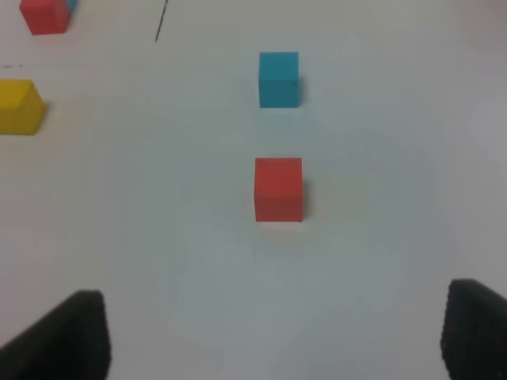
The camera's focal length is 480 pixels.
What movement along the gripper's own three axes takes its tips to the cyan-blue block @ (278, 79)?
right by 2 cm, up by 0 cm and forward by 34 cm

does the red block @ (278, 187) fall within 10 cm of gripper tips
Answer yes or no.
no

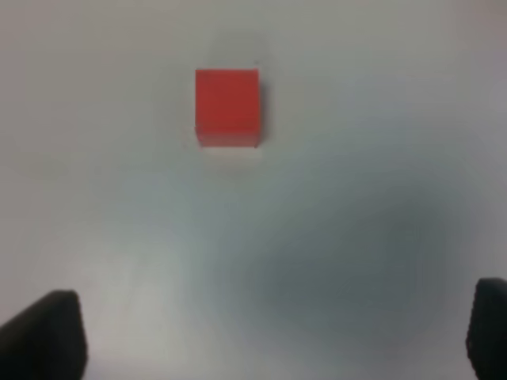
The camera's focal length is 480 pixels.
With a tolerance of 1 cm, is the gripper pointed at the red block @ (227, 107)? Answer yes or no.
no

